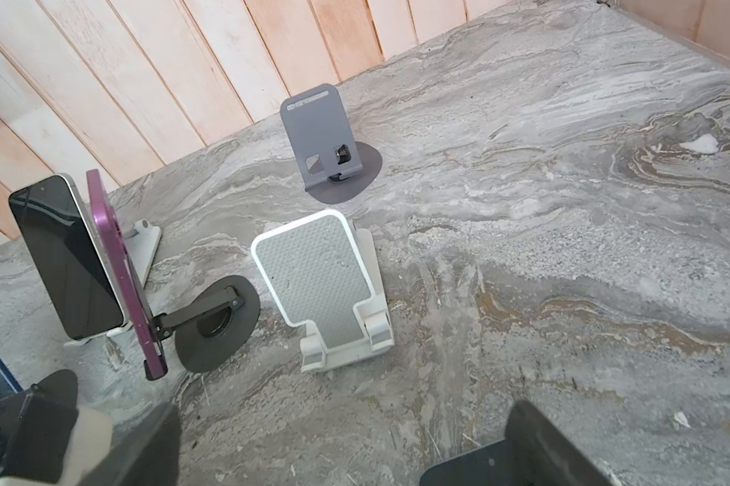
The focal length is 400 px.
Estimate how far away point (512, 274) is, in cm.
28.3
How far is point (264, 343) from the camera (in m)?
0.324
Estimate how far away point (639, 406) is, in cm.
21.0
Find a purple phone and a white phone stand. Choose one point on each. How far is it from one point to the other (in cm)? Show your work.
Purple phone: at (101, 209), depth ~ 24.1 cm
White phone stand: at (319, 268), depth ~ 26.0 cm
Difference across the image ~ 13.5 cm
Depth difference = 26.0 - 24.1 = 1.9 cm
Distance = sqrt(difference across the image**2 + depth difference**2) = sqrt(13.5**2 + 1.9**2) = 13.6 cm
